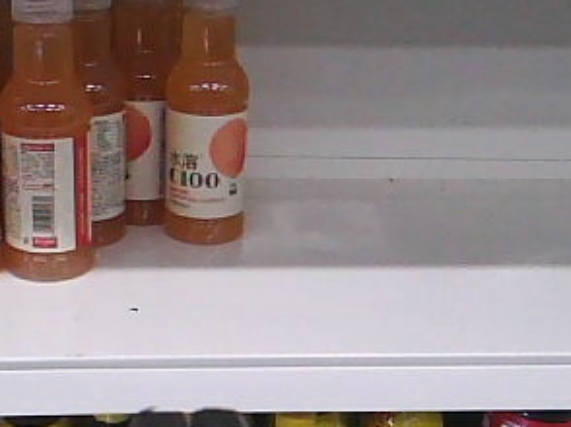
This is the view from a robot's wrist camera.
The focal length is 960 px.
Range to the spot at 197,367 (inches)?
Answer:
Looking through the camera, the spot at 197,367 is about 22.7 in away.
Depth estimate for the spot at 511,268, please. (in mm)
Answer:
The camera is separated from the spot at 511,268 by 744 mm.
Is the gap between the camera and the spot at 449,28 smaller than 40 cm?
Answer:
no
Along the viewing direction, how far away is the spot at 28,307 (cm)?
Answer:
The spot at 28,307 is at a depth of 62.2 cm.
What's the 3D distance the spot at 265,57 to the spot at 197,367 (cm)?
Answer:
The distance separating the spot at 265,57 and the spot at 197,367 is roughly 37.6 cm.
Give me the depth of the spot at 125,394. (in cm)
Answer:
In this image, the depth of the spot at 125,394 is roughly 57.1 cm.
